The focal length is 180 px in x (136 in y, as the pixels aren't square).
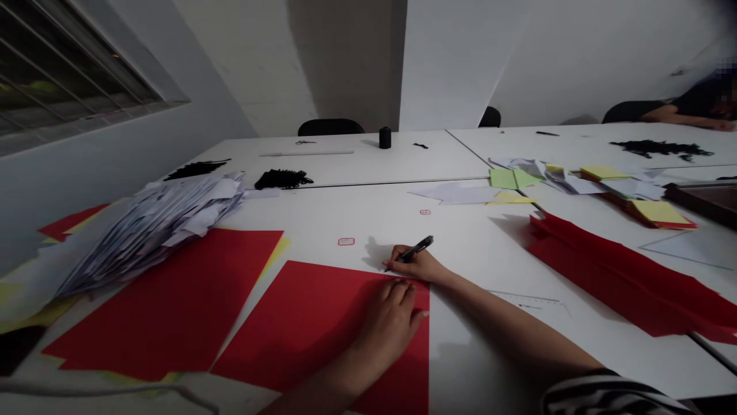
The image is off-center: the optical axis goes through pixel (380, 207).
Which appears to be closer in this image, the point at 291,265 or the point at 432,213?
the point at 291,265

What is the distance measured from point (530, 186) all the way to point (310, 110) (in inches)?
67.09

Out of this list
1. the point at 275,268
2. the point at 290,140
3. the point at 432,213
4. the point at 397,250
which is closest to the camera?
the point at 397,250

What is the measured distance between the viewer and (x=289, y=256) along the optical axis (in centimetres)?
39.7

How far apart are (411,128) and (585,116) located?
2338 millimetres

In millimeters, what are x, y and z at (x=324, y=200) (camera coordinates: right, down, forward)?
(-167, -26, 543)

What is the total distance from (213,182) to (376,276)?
1.626 ft

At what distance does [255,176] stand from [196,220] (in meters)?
0.330

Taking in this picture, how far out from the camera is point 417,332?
0.916ft

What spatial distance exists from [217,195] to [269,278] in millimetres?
277

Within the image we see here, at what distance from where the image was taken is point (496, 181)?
61.1 centimetres

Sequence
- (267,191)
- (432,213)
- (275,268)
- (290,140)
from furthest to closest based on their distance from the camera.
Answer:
(290,140), (267,191), (432,213), (275,268)

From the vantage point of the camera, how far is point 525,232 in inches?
17.37

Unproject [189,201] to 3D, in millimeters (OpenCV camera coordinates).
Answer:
(-411, -18, 392)

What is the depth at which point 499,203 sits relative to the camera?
0.532 m

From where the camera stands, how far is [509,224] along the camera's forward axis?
0.467 meters

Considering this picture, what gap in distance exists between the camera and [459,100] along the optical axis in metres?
0.880

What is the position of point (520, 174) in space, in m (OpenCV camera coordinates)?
(0.491, -0.151, 0.634)

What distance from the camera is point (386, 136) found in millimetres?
780

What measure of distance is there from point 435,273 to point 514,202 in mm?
415

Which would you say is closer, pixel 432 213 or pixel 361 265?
pixel 361 265

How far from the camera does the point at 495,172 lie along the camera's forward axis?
2.128 feet

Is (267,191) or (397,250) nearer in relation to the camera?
(397,250)
